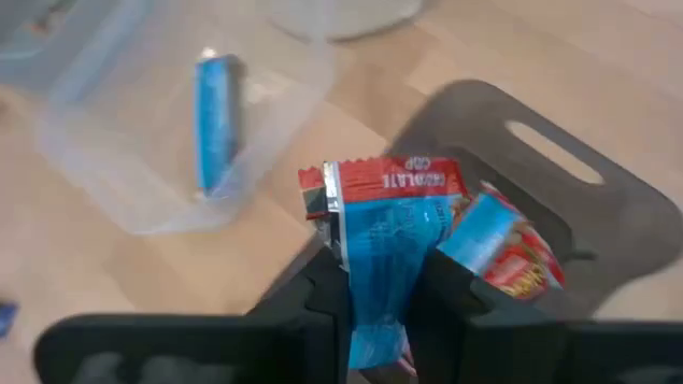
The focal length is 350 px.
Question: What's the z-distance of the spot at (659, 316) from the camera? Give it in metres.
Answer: 0.229 m

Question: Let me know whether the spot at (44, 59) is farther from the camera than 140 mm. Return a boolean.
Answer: true

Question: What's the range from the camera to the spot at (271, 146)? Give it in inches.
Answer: 11.7 in

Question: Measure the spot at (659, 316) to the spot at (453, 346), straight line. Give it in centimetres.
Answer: 25.7 cm

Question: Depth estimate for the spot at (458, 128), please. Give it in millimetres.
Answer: 235 mm

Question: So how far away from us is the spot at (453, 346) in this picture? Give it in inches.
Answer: 2.5 in

